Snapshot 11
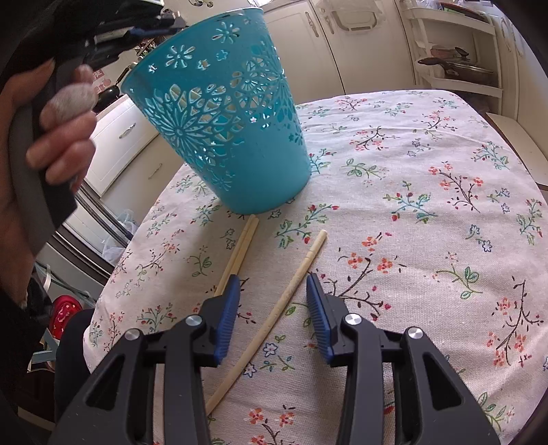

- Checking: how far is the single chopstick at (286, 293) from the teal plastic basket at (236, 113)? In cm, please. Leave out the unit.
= 11.9
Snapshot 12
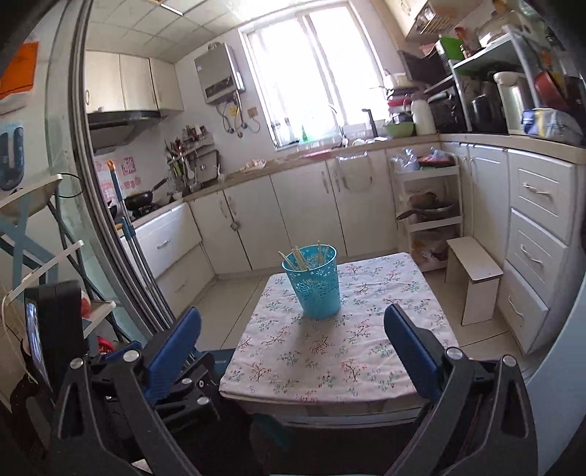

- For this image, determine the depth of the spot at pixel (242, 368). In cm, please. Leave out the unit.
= 44.6
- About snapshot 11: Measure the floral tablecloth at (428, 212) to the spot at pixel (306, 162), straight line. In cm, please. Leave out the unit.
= 11.4
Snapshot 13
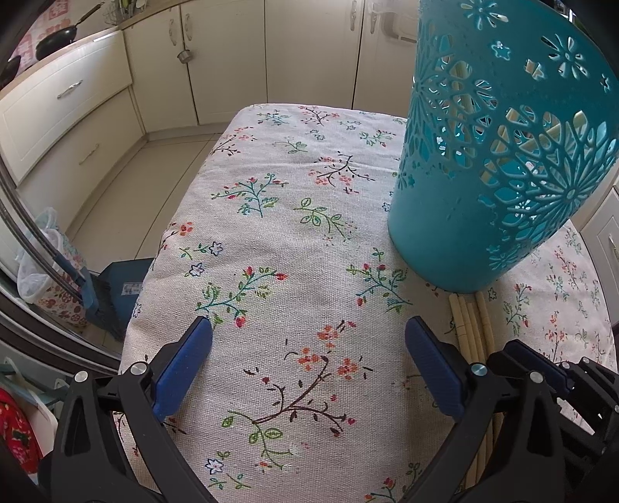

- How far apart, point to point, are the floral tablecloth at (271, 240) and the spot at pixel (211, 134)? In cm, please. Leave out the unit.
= 116.7
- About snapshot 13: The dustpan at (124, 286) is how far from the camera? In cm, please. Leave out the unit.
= 54.7
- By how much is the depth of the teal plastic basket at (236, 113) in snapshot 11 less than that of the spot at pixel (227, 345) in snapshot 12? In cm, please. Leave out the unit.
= 101.9
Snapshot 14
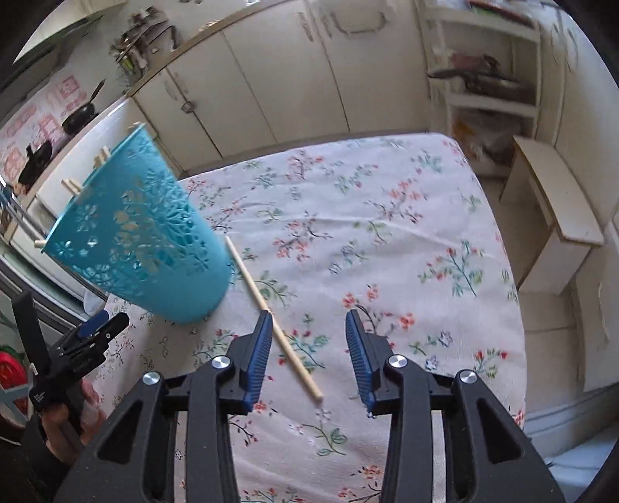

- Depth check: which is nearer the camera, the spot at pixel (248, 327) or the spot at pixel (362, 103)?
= spot at pixel (248, 327)
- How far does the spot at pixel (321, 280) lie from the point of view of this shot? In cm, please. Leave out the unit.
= 18.8
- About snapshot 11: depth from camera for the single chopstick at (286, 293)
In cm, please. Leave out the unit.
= 12.9
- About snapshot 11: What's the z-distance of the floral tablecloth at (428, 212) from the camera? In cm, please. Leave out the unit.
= 11.9
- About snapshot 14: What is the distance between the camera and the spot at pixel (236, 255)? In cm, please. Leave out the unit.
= 23.3
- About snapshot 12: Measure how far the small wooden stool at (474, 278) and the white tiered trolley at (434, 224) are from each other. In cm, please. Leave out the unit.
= 43.9
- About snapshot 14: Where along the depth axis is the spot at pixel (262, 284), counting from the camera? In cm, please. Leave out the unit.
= 20.4
